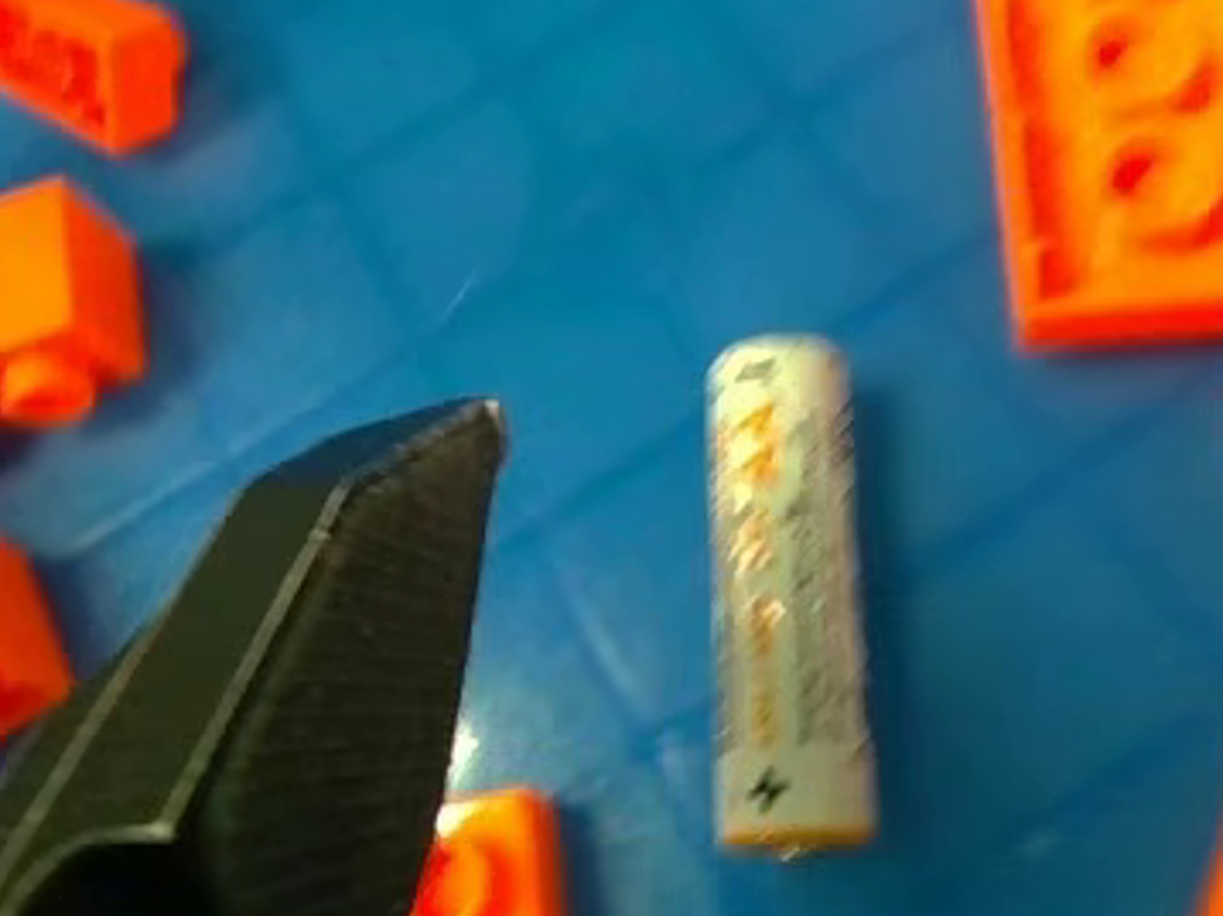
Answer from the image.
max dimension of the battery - 5 cm
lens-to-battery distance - 13 cm
